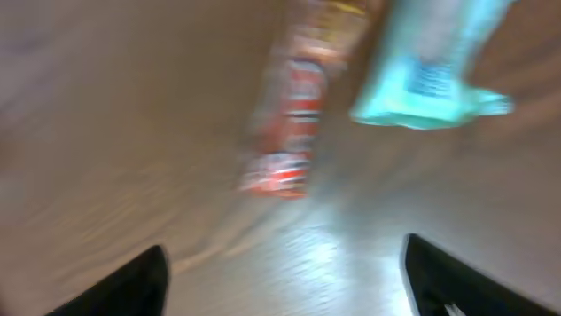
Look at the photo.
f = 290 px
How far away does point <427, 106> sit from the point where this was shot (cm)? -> Around 16.7 centimetres.
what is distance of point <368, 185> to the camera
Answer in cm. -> Looks like 22.0 centimetres.
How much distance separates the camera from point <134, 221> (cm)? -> Roughly 28.2 centimetres.
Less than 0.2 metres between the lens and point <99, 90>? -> no
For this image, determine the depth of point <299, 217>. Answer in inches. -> 9.5 inches, roughly.
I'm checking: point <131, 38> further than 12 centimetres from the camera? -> yes
